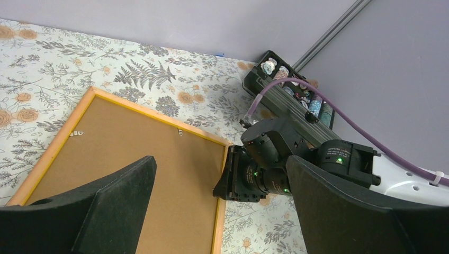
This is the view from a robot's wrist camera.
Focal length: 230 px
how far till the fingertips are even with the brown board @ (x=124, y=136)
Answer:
8 inches.
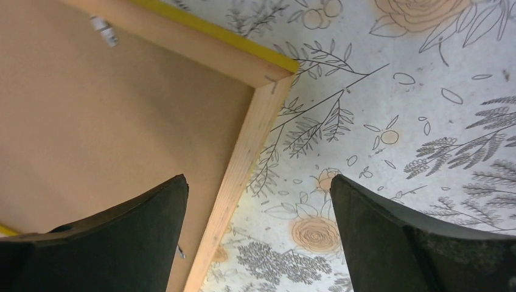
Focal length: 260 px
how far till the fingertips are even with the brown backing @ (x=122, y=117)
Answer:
2 inches.
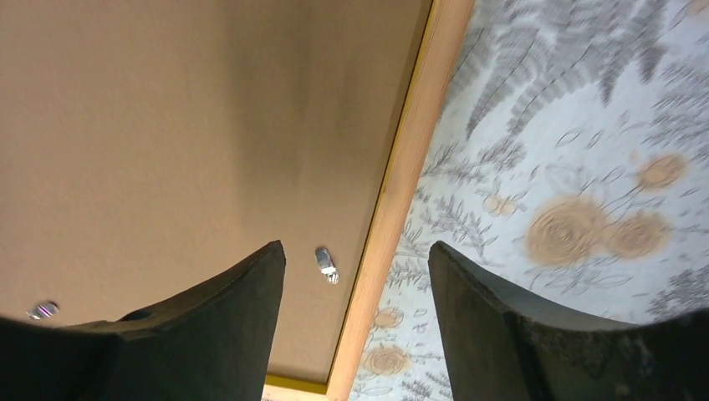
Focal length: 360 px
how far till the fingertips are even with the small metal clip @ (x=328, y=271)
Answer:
1 inch.
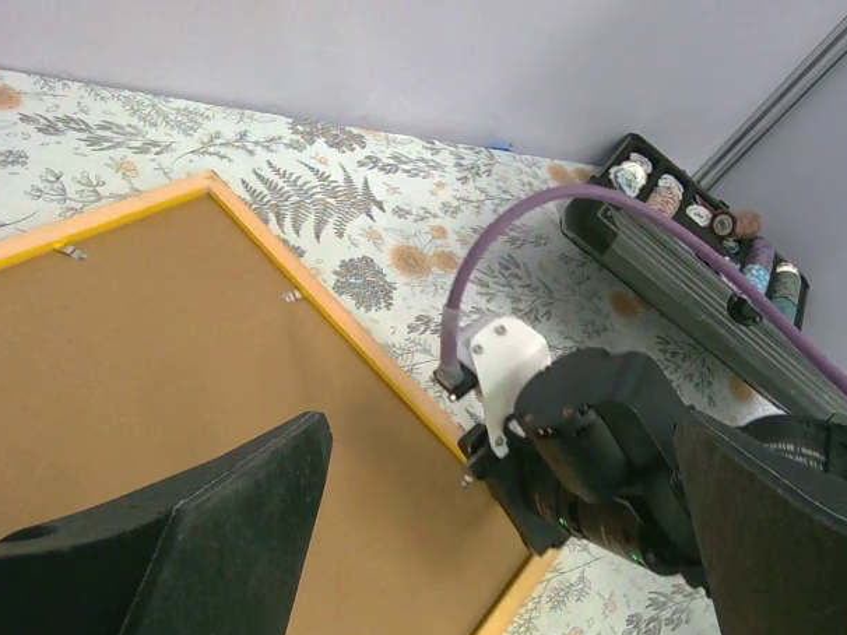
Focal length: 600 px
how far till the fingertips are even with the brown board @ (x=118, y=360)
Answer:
7 inches.
